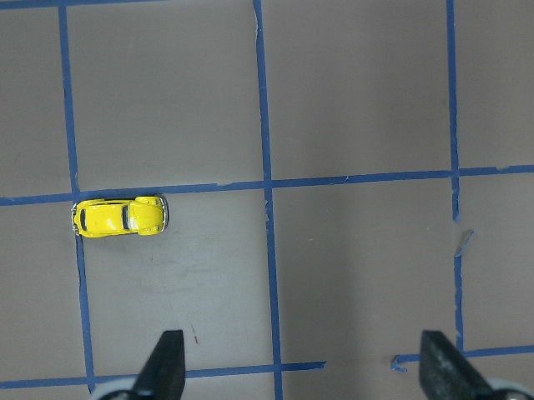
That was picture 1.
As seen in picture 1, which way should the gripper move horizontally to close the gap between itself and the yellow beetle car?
left

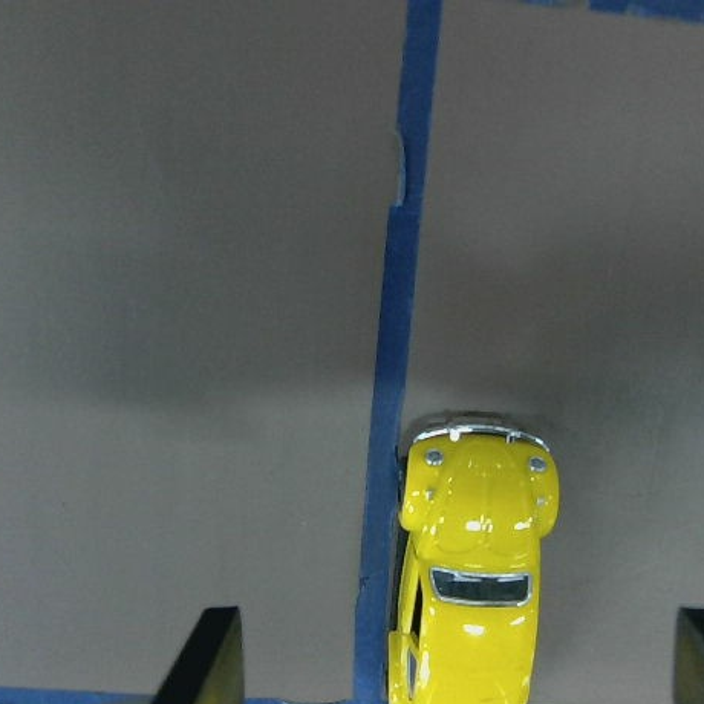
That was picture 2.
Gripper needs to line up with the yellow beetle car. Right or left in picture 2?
right

